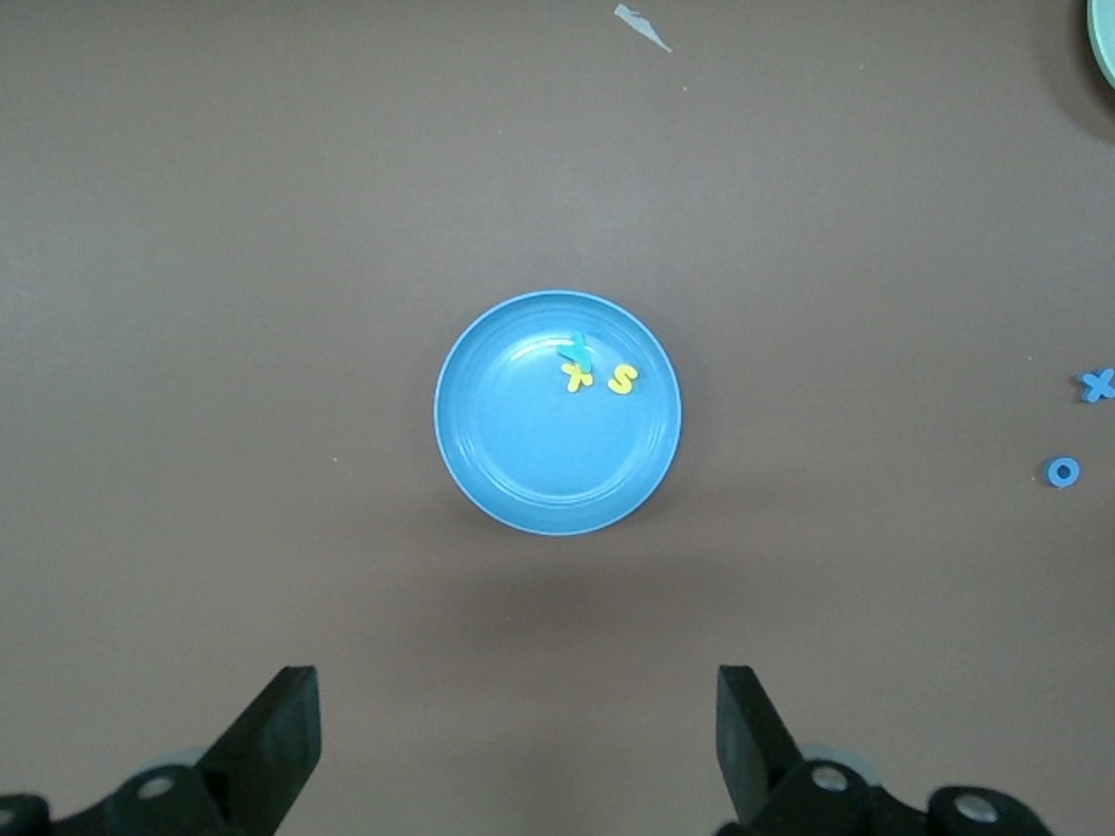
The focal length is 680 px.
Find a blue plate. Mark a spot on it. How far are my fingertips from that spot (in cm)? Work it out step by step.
Where the fingertips would meet: pixel (520, 680), depth ≈ 16.4 cm
Blue plate: pixel (554, 460), depth ≈ 56.1 cm
Ahead = object depth − fingertip depth = 56.1 − 16.4 = 39.7 cm
Right of the fingertips ≈ 0.4 cm
Down from the fingertips ≈ -3.3 cm
Distance = √(ahead² + right² + down²) = √(39.7² + 0.4² + (-3.3)²) = 39.8 cm
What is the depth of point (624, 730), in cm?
59.6
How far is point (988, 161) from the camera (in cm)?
52.9
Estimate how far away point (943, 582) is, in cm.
57.0
